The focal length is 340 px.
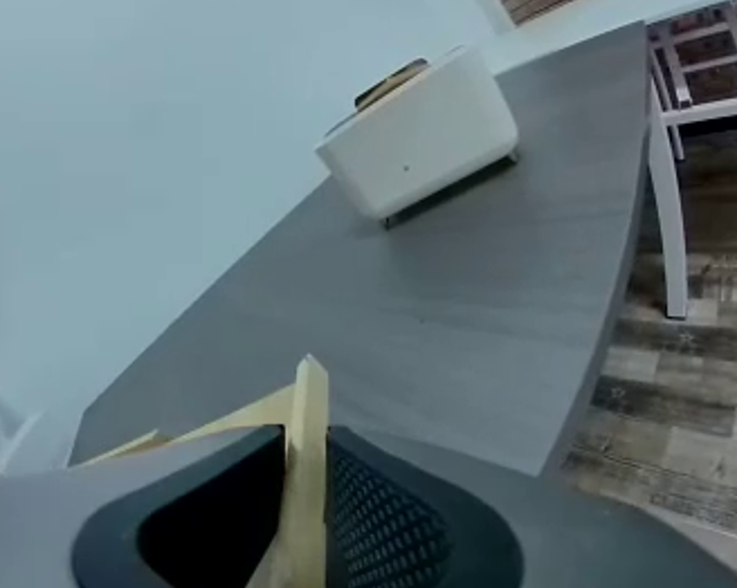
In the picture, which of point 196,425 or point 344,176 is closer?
point 196,425

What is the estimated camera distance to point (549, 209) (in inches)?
10.03

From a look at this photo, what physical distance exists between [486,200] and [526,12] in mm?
1544

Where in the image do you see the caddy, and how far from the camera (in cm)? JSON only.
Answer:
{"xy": [419, 144], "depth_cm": 33.2}

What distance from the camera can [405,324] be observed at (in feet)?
0.846

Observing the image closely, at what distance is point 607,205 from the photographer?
0.713 ft

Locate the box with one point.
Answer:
(295,559)

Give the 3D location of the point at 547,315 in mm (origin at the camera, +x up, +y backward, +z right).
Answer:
(-13, -189, 103)

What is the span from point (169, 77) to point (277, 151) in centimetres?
33.9

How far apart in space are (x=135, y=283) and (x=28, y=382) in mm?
342

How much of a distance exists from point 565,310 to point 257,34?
1025mm

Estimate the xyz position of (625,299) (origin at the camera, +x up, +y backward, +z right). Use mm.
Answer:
(-5, -186, 155)

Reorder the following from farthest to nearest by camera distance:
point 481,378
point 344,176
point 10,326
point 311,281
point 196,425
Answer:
point 10,326
point 311,281
point 344,176
point 196,425
point 481,378

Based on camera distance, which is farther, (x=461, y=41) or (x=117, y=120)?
(x=461, y=41)

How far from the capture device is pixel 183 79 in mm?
668

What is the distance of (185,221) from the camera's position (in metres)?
0.713

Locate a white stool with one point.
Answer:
(717, 68)

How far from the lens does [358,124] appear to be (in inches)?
12.72

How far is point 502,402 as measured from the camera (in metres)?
0.167

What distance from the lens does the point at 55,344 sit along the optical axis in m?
0.552
